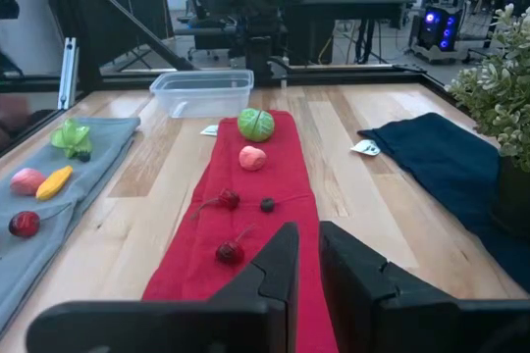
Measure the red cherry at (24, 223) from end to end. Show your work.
Physical size: about 2.4 cm
Edges: (24, 212), (24, 237)
Size in the image = 237 - 212 = 25 px
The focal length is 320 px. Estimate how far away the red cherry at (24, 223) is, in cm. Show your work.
Distance from the camera = focal length * physical size / size in the image = 320 * 2.4 / 25 = 30.7 cm
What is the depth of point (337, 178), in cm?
38.6
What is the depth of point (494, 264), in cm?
27.0
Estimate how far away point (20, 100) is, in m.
0.638
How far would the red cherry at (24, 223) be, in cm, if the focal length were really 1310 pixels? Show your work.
Distance from the camera = focal length * physical size / size in the image = 1310 * 2.4 / 25 = 125.8 cm
